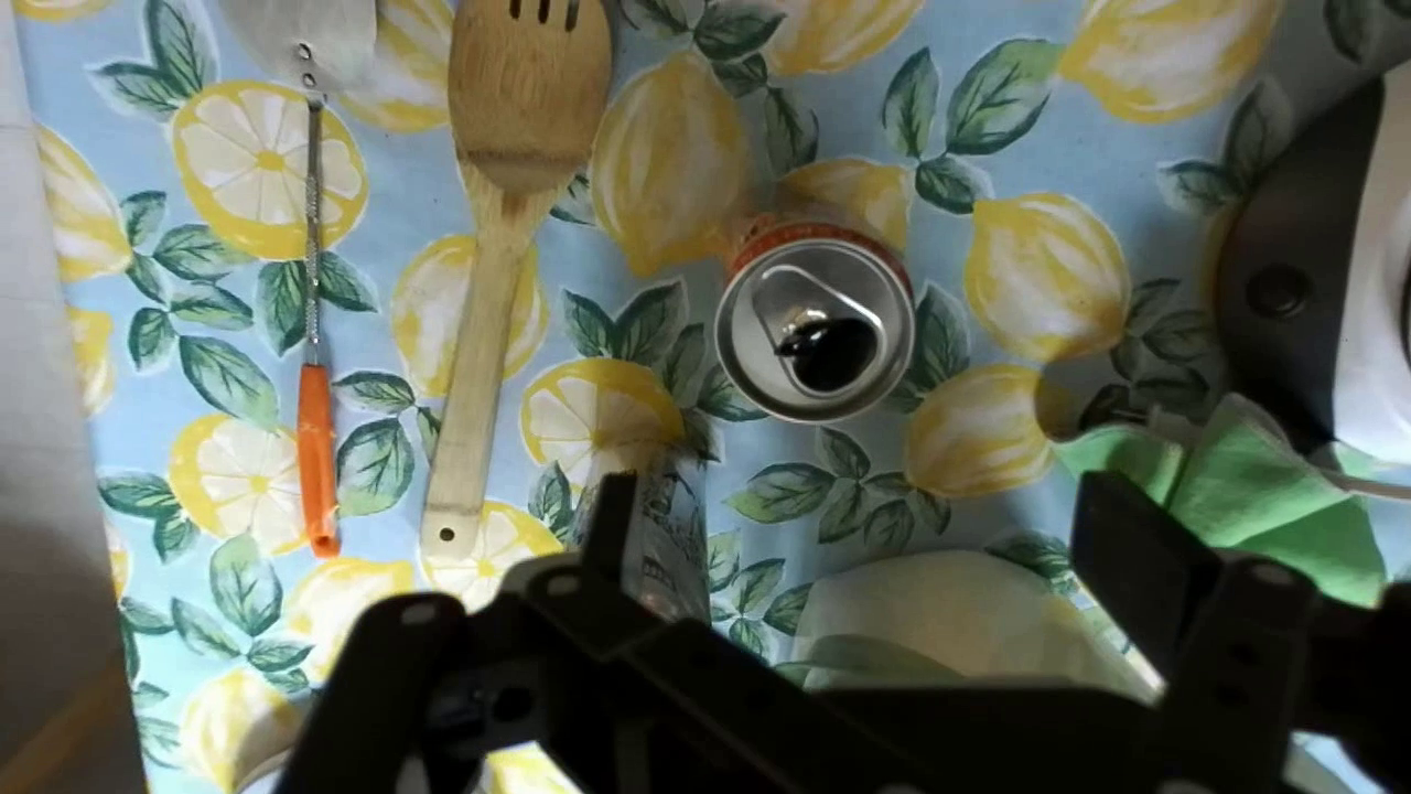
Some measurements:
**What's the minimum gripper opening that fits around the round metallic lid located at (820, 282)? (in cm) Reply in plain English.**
Width-wise, the round metallic lid located at (820, 282) comes in at 5.5cm.

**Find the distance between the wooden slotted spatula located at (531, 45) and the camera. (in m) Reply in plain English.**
Seen from the camera, the wooden slotted spatula located at (531, 45) lies at a depth of 0.326m.

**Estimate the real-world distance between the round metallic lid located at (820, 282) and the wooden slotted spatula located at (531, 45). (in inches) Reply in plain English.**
Measured in 3D, the distance from the round metallic lid located at (820, 282) to the wooden slotted spatula located at (531, 45) is 7.3in.

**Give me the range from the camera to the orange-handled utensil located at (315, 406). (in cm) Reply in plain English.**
In this image, the depth of the orange-handled utensil located at (315, 406) is roughly 37.5cm.

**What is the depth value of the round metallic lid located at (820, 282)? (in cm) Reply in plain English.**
The camera sees the round metallic lid located at (820, 282) at a depth of 21.8cm.

